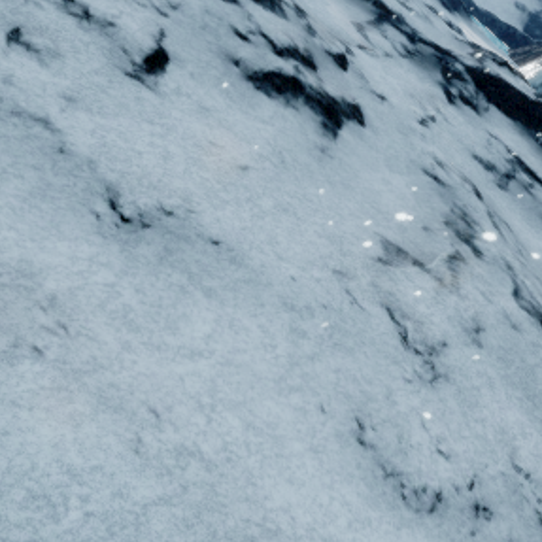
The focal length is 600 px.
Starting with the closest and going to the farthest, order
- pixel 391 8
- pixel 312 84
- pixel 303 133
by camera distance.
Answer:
pixel 303 133 < pixel 312 84 < pixel 391 8

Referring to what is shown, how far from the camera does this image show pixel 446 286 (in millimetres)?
7247

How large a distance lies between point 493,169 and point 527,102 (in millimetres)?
4253

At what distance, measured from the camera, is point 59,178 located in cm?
419

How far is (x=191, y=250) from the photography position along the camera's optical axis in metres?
4.69

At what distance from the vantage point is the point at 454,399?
18.9 ft

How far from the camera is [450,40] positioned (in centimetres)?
1656

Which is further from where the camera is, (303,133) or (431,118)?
(431,118)

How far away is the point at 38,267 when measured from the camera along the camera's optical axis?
3.58 m

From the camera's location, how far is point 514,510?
537cm

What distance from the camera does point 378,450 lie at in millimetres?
4658

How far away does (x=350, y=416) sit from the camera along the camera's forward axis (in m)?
4.70

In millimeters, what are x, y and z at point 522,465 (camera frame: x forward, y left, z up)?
(5866, -2110, -1702)

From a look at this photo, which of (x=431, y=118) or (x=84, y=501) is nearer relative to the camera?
(x=84, y=501)

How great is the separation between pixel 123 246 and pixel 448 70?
12.3 metres

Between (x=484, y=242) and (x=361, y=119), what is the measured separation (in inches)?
97.3

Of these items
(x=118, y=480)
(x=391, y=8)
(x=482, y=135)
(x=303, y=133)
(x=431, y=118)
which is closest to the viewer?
(x=118, y=480)

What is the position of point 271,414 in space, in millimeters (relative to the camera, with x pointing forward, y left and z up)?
(4186, 38, -971)

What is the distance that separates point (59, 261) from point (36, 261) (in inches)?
6.4

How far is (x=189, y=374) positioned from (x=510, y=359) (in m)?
4.35

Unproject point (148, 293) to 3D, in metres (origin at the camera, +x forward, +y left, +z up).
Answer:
(4.09, 0.87, -0.16)

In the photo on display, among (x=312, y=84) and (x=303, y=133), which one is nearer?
(x=303, y=133)

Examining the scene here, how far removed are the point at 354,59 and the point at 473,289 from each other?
5.32 metres
